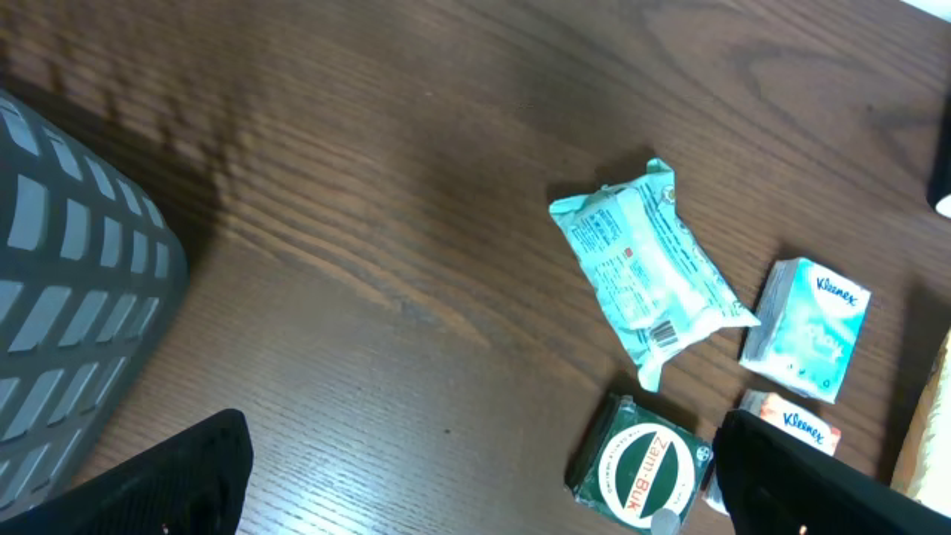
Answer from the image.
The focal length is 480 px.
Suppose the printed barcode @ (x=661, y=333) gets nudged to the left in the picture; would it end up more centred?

yes

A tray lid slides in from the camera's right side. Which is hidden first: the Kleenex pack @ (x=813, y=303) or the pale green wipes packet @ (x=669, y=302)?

the Kleenex pack

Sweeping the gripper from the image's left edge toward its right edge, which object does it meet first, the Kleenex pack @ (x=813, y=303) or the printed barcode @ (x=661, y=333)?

the printed barcode

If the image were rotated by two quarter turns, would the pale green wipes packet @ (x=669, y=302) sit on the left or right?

left

